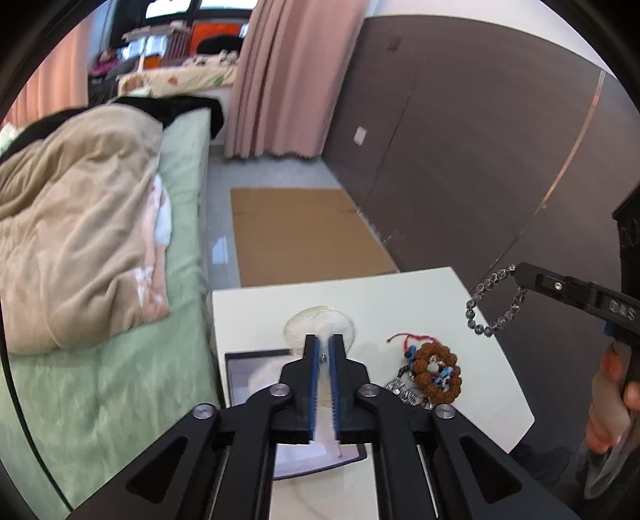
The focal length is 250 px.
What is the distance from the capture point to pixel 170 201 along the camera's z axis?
15.49 inches

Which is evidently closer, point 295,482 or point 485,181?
point 295,482

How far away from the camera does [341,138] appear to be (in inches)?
55.33

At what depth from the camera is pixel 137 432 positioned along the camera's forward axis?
0.529 ft

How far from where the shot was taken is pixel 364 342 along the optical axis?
1.019ft

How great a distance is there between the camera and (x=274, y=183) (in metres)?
1.357

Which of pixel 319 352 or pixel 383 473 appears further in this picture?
pixel 319 352

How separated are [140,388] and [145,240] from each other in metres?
0.211

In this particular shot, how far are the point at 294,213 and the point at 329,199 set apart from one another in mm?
272

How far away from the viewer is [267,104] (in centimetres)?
117.6

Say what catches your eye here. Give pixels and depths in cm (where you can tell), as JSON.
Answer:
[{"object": "soft white pouch", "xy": [320, 326], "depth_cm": 12.8}, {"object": "table", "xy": [400, 291], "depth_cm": 38.5}, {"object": "open jewelry box", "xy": [256, 366], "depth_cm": 21.6}, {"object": "brown seed bracelet", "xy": [437, 369]}, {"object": "dark beaded bracelet", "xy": [490, 301]}]

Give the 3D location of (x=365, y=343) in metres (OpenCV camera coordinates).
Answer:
(0.057, 0.085, 0.309)

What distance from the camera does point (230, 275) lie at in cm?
87.1

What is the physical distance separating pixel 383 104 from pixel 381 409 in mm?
1354

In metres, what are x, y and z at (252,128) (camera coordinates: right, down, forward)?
(-0.428, -0.917, 1.260)

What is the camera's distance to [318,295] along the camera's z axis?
34.1 cm

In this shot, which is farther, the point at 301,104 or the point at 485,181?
the point at 301,104

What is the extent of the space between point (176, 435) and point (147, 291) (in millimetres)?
257
